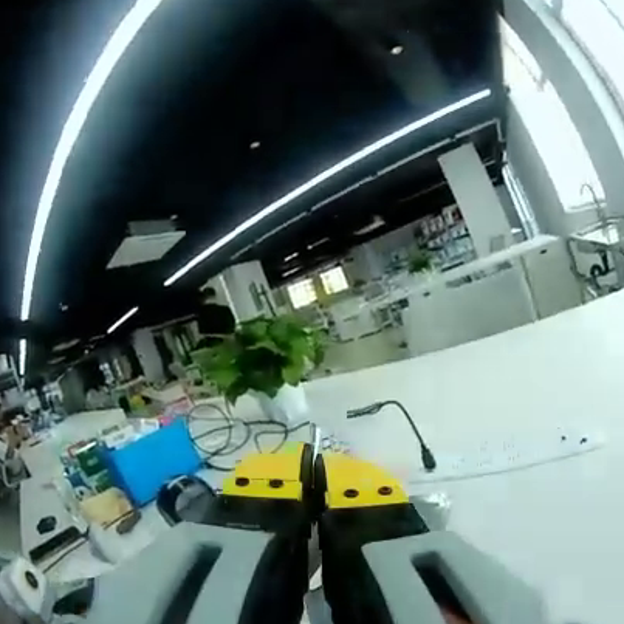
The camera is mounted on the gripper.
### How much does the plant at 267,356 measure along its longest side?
Approx. 301 millimeters.

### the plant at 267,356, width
Approx. 192 millimeters.

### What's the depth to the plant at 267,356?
Approx. 830 millimeters.

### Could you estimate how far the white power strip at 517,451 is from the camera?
Approx. 359 millimeters.

